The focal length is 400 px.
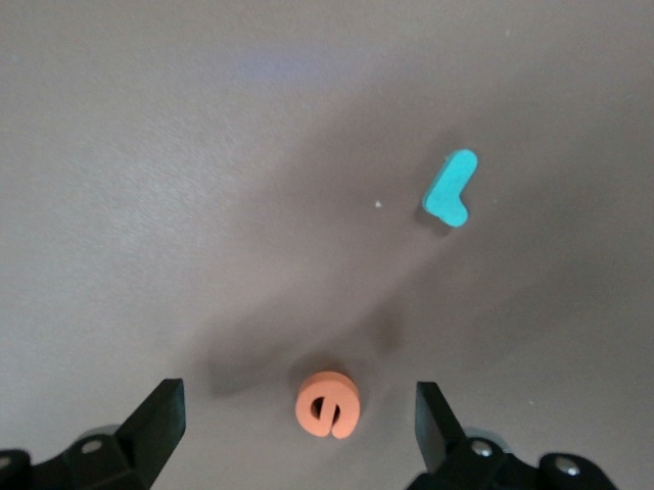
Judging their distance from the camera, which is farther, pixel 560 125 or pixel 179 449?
pixel 179 449

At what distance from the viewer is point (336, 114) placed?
0.144 m

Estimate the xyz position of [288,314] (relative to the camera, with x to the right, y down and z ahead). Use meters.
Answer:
(-0.016, 0.027, 0.158)

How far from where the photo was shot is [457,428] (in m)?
0.116

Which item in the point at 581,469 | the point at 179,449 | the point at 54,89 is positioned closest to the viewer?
the point at 581,469

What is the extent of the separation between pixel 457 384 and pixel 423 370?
0.016 m

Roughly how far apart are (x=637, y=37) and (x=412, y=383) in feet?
0.501

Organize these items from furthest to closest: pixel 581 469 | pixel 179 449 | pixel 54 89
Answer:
pixel 179 449 > pixel 54 89 > pixel 581 469

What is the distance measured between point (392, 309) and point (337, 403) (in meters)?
0.043

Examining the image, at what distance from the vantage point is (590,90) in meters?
0.143

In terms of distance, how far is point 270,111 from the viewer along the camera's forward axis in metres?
0.144

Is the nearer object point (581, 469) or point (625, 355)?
point (581, 469)

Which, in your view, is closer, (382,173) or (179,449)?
(382,173)

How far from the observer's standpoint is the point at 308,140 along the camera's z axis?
0.146m

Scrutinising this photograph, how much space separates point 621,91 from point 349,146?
101 mm

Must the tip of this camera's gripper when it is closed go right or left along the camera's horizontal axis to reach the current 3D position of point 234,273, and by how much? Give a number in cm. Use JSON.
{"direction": "left", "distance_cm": 2.6}

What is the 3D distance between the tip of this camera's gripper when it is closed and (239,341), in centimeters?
3.4

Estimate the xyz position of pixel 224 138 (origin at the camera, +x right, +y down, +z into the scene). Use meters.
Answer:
(-0.039, -0.040, 0.146)

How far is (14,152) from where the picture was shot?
0.482ft

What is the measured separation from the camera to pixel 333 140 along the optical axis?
0.479 ft

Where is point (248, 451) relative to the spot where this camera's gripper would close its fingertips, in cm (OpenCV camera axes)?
(-2.4, 2.8, 0.5)

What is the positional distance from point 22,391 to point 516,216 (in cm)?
21.3

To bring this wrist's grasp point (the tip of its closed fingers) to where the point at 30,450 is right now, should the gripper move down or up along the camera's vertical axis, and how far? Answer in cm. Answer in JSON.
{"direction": "down", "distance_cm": 2.8}

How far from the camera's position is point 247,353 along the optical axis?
161mm

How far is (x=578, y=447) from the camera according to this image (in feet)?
0.551

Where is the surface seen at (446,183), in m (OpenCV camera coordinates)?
(0.042, -0.023, 0.142)

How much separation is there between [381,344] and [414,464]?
58mm
